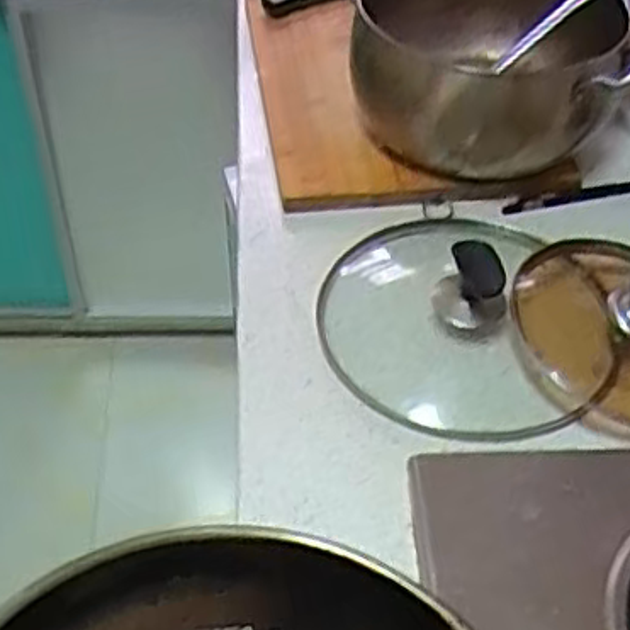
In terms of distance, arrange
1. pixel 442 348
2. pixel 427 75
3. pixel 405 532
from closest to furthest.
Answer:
pixel 405 532, pixel 442 348, pixel 427 75

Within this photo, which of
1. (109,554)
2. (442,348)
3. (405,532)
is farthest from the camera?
(442,348)

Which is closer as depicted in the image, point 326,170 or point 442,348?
point 442,348

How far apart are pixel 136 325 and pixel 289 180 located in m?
0.946

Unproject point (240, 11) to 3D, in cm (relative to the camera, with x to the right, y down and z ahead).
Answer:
(-10.3, -41.5, 135.0)

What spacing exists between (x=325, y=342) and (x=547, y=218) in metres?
0.263

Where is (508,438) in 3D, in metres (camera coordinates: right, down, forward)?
(0.143, 0.092, 0.706)

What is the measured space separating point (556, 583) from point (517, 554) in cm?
3.2

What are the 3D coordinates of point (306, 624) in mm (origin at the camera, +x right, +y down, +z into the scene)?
(-5, 181, 549)

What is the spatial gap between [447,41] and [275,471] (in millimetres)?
579

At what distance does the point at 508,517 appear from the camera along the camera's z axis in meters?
0.648

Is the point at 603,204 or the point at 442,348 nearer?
the point at 442,348

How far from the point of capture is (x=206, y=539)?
0.543m

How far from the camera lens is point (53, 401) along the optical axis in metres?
1.747

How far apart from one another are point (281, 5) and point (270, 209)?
13.55 inches

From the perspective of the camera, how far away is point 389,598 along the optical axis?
53.6 centimetres

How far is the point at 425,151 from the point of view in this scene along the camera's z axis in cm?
90.5

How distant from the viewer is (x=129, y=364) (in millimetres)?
1764

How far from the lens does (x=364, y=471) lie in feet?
2.251

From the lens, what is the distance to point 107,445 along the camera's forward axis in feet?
5.645

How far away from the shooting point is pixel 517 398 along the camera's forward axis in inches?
28.57

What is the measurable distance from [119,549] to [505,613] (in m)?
0.249

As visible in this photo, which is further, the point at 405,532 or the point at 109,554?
the point at 405,532
